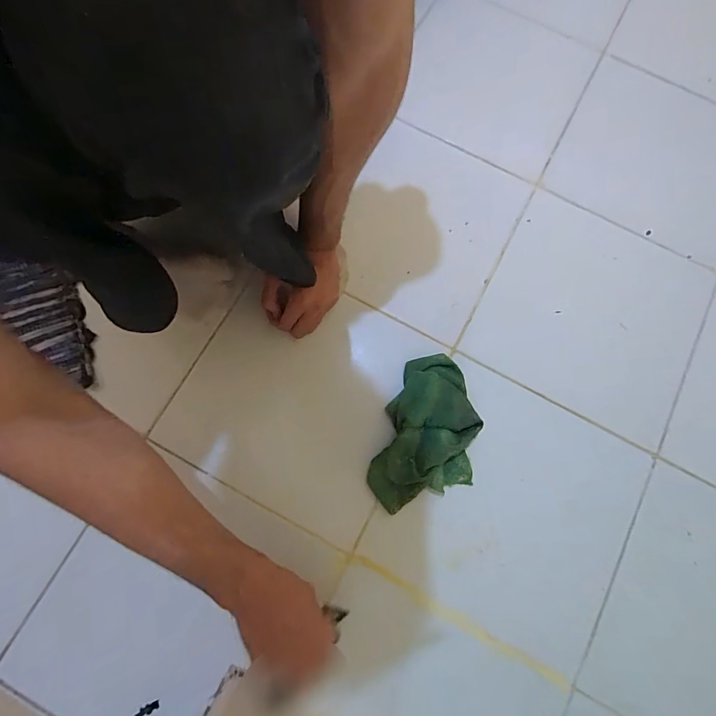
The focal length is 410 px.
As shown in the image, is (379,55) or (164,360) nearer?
(379,55)

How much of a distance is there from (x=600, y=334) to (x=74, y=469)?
2.027 feet

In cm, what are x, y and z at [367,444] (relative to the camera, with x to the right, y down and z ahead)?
(1.2, 11.1, 52.6)

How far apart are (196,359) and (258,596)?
0.305 meters

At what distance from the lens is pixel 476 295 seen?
1.907ft

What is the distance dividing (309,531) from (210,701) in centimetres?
20.4

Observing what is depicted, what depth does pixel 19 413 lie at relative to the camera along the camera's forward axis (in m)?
0.256

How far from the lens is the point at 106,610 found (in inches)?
19.36

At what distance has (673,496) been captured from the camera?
51.5 cm

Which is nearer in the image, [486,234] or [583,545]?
[583,545]

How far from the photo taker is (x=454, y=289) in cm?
58.1

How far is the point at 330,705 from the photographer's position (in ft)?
1.494

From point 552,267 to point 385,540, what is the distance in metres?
0.443

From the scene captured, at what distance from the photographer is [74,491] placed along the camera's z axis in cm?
28.5

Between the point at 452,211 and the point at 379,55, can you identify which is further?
the point at 452,211

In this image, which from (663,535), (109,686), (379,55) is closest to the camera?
(379,55)

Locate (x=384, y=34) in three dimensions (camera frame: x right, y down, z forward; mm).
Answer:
(17, -210, 267)

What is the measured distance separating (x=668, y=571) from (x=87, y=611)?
2.276ft

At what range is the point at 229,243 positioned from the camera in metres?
0.551

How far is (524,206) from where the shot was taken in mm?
611

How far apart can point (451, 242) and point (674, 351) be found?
0.336 m

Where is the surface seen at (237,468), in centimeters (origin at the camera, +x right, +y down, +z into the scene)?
(-15.2, 14.0, 52.0)

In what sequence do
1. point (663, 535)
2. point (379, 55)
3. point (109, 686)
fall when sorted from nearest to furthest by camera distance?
point (379, 55) < point (109, 686) < point (663, 535)
